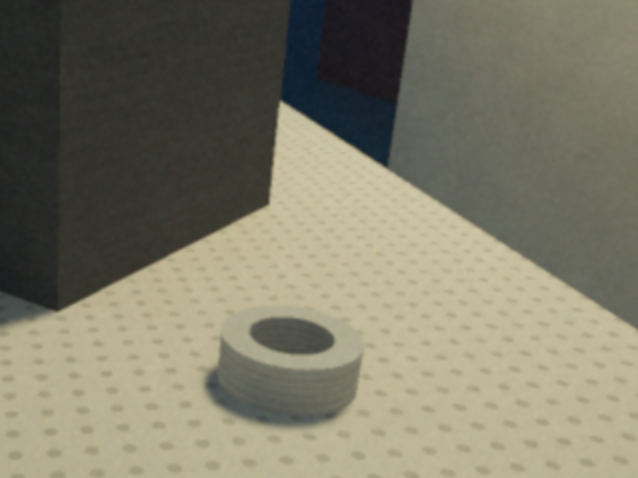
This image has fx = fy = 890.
Input: Guess how far the surface at (x=435, y=125) is from the lens. I need it in centimetres.
Output: ~114.6 cm
Input: Please tell me the depth of the surface at (x=231, y=159) as seen from the camera. I need it in centimetres.
Output: ~48.8 cm
Input: By what amount is the surface at (x=565, y=115) deeper than the surface at (x=189, y=243) in centimetres?
Output: ~45.7 cm
Input: Guess how far the surface at (x=231, y=61) is from the lens. I need it in centimetres.
Output: ~46.2 cm
Input: Not the pixel distance, the real one: how far is the surface at (x=189, y=243) from the surface at (x=231, y=61) in centimetres?
Output: ~9.7 cm
Input: distance from camera to the surface at (x=421, y=267) in centimetres?
Output: ~47.8 cm
Input: In this photo, does the surface at (x=227, y=137) lie less than 75 cm from the point the shot was taken from? Answer yes or no.
Output: Yes
Input: Estimate how far the surface at (x=227, y=137) lies from the surface at (x=231, y=159) in the physical scene. I need it in centimetres.
Output: ~1.5 cm
